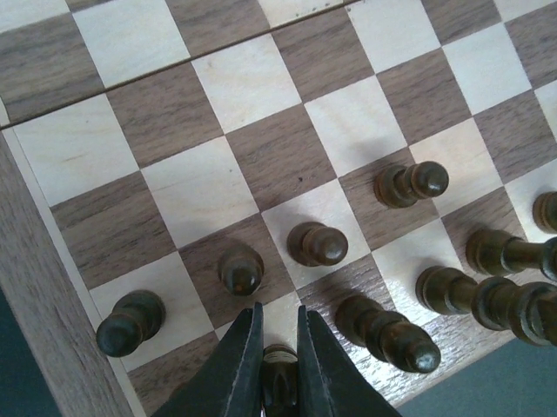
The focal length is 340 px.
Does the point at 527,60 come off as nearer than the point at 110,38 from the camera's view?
No

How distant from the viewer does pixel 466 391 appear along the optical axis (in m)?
0.15

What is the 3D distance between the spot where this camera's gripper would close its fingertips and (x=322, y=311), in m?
0.03

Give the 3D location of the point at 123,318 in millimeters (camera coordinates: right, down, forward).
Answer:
(-41, 28, 88)

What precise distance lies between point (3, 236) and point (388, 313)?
0.12m

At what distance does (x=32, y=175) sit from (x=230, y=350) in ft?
0.29

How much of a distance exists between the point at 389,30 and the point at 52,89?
122 mm

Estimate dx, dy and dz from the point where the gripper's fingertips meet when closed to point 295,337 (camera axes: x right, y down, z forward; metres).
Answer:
(0.005, 0.011, 0.022)

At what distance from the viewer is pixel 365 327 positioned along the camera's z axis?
10.2 cm

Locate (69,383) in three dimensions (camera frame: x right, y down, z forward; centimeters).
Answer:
(-6.6, 5.4, 10.6)

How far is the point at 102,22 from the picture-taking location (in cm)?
11.4

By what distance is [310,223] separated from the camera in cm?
11.7

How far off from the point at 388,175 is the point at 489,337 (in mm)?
74

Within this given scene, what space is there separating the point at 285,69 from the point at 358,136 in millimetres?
36

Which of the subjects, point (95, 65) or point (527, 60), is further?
point (527, 60)

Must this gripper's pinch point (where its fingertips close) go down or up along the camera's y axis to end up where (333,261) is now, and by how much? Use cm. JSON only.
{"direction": "up", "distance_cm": 1.9}

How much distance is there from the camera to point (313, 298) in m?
0.12

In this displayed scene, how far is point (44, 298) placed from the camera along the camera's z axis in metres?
0.11

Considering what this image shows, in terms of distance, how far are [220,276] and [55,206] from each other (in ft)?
0.19

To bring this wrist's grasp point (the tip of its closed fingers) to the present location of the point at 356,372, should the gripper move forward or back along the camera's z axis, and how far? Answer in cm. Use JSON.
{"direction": "back", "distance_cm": 3.6}

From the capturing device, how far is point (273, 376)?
0.277 ft

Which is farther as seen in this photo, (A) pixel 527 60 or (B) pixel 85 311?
(A) pixel 527 60

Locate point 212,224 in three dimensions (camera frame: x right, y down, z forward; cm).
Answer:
(-2.3, 0.5, 11.6)

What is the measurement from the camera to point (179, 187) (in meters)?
0.12

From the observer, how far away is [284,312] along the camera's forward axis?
0.12 meters
